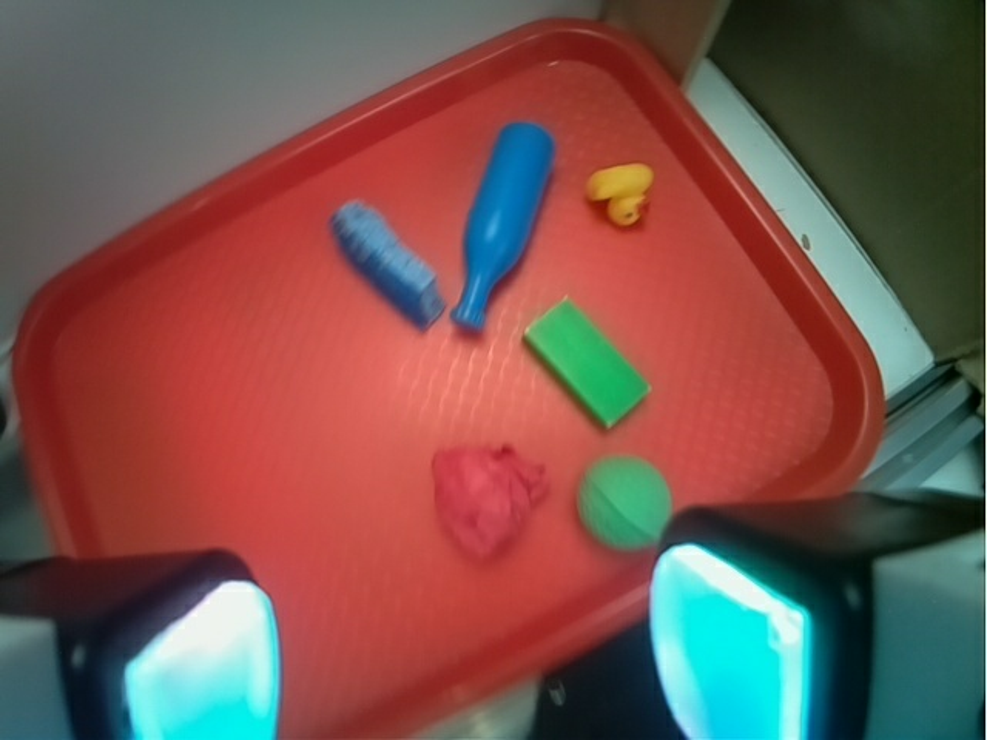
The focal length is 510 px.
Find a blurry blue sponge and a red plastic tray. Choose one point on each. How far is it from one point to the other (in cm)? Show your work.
Blurry blue sponge: pixel (384, 264), depth ≈ 26.7 cm
Red plastic tray: pixel (771, 293), depth ≈ 26.9 cm
Difference across the image ≈ 20.9 cm
Depth difference = 26.9 − 26.7 = 0.2 cm
Straight-line distance = √(difference across the image² + depth difference²) = √(20.9² + 0.2²) = 20.9 cm
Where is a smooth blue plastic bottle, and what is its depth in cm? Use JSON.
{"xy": [501, 215], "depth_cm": 26.3}
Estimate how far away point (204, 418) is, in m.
0.275
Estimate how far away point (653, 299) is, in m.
0.271
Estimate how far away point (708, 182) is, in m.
0.276
